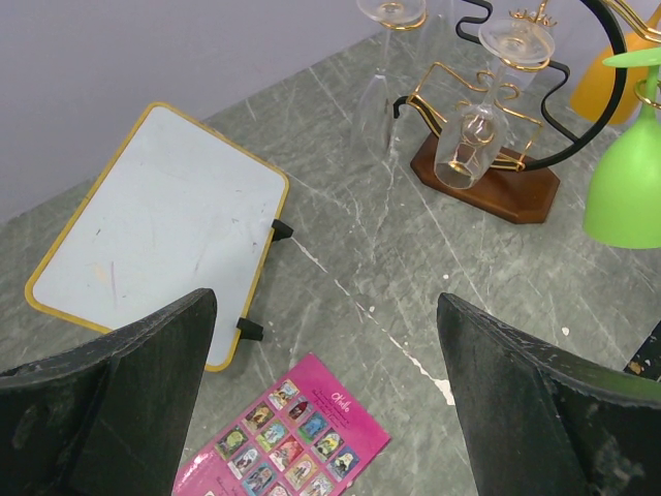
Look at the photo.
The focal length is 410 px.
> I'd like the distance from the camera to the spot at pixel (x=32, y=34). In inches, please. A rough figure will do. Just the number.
18
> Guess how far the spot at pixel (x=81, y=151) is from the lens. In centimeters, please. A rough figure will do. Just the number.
60
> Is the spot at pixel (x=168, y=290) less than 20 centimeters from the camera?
no
